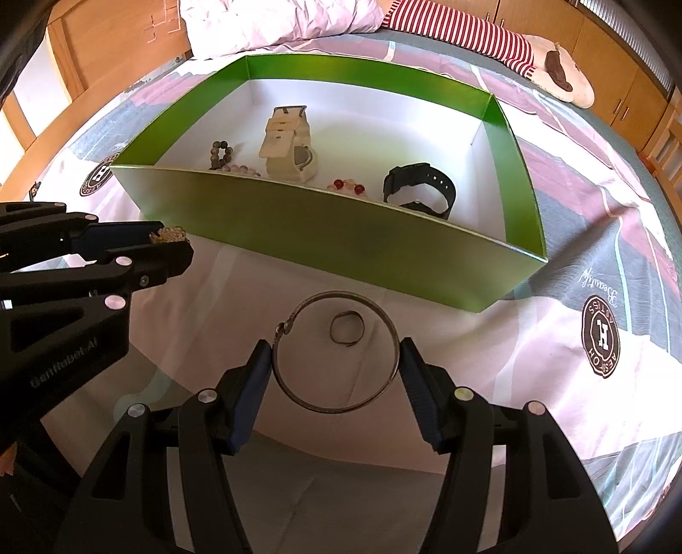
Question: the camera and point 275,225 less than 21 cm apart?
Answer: yes

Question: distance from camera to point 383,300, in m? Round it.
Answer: 0.16 m

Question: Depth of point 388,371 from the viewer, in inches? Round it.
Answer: 6 in

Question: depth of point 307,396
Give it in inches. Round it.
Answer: 5 in

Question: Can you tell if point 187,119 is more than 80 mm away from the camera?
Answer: yes

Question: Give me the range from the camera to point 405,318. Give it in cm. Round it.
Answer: 16 cm

